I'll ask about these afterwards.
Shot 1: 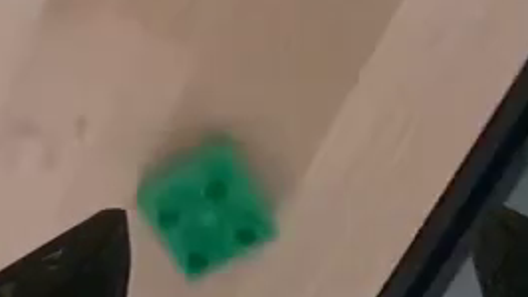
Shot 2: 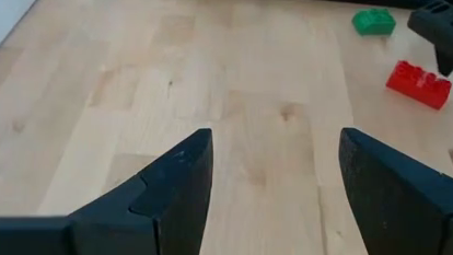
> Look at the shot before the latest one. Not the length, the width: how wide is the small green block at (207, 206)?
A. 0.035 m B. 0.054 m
A. 0.035 m
